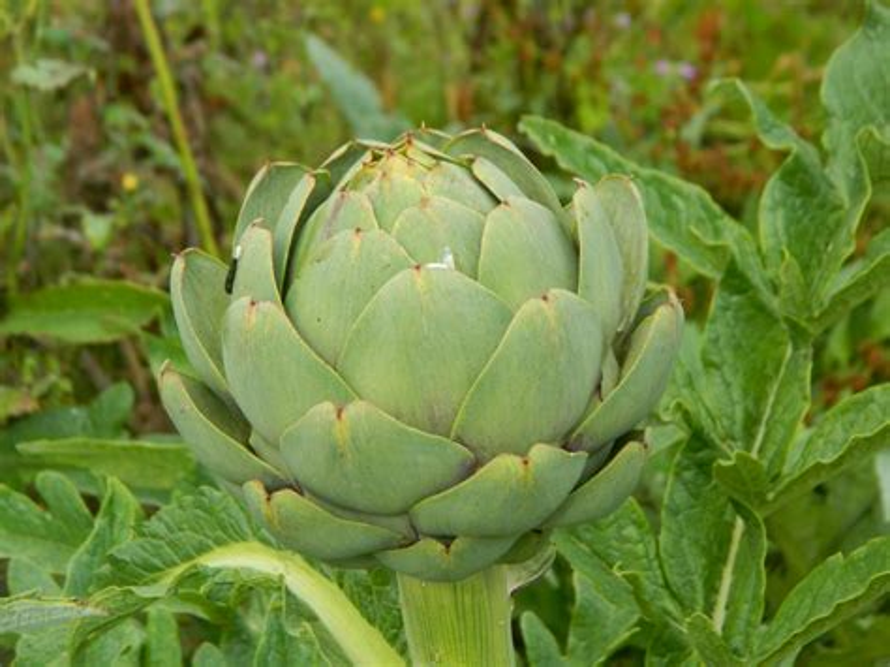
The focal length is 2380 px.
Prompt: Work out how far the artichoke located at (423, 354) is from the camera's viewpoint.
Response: The distance from the camera to the artichoke located at (423, 354) is 49.2 cm.

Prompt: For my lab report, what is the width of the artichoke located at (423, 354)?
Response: The true width of the artichoke located at (423, 354) is 11.0 cm.

